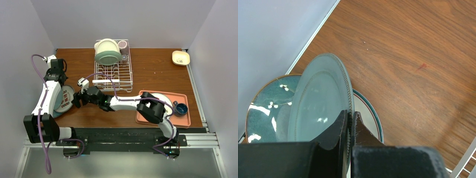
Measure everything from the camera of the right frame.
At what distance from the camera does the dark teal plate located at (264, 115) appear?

30.0 cm, roughly.

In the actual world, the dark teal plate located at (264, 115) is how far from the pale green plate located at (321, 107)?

Around 18.2 cm, point to point.

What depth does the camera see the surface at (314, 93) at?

21.3 cm, roughly.

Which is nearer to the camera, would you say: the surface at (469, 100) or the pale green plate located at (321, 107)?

The pale green plate located at (321, 107).

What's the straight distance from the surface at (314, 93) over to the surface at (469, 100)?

roughly 31.3 cm

